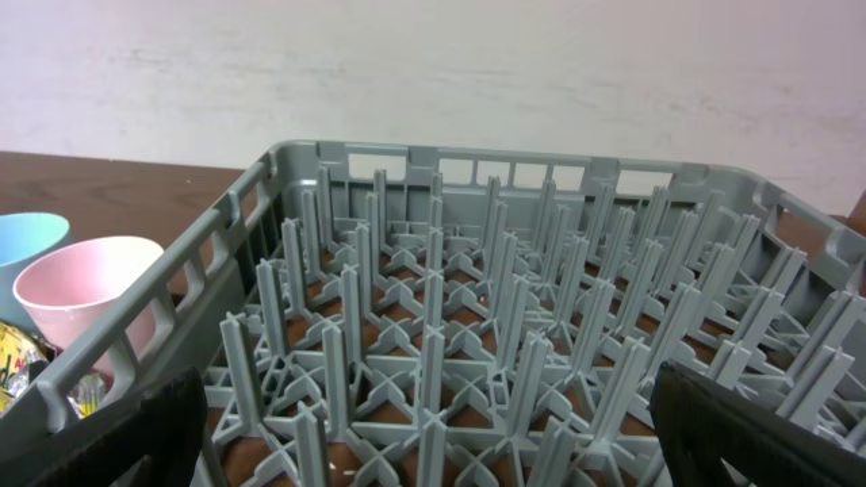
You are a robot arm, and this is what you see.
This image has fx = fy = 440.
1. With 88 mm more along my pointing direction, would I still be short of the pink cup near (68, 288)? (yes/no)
Yes
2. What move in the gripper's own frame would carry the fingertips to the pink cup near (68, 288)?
Left: 234 mm, then down: 73 mm, then forward: 169 mm
